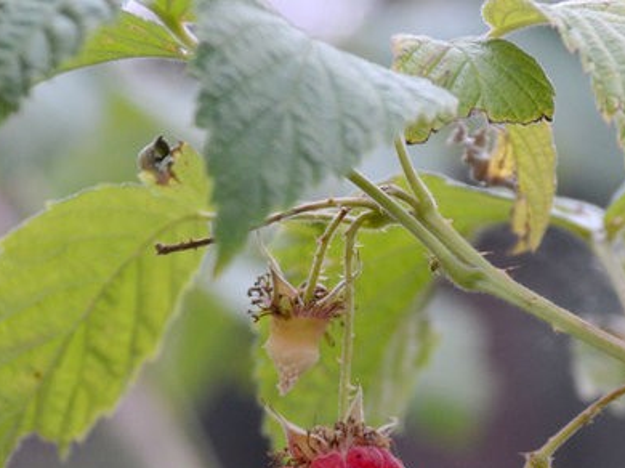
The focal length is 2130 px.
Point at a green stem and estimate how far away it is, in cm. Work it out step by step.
Position in the image: (348, 313)
Edge pixels: (343, 415), (361, 213)
Apparent size = sqrt((361 - 343)^2 + (415 - 213)^2) = 203 px
True size ≈ 2.3 cm
Depth = focal length * true size / apparent size = 2130 * 2.3 / 203 = 24.1 cm
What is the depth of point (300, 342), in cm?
24.7
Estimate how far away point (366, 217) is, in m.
0.237
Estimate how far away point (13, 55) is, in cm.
20.1
